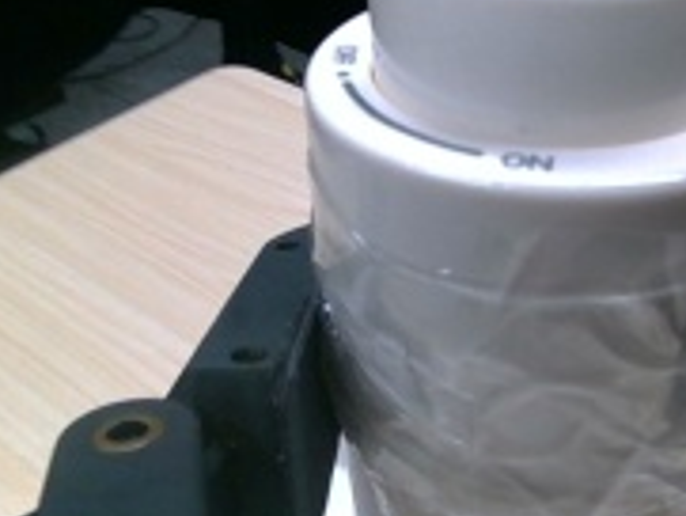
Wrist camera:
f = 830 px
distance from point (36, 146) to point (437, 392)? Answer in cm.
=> 171.9 cm
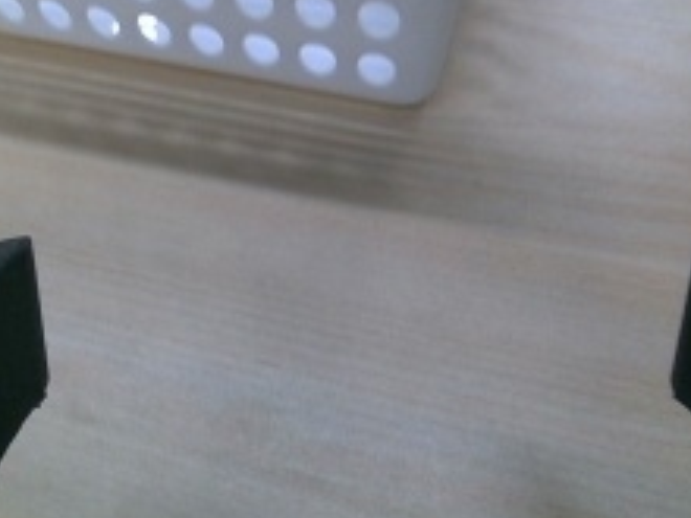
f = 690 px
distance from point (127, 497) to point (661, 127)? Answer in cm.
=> 14.6 cm
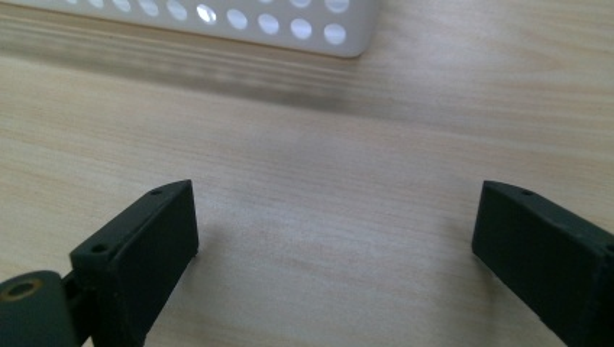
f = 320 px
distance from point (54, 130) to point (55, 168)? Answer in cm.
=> 1.9 cm
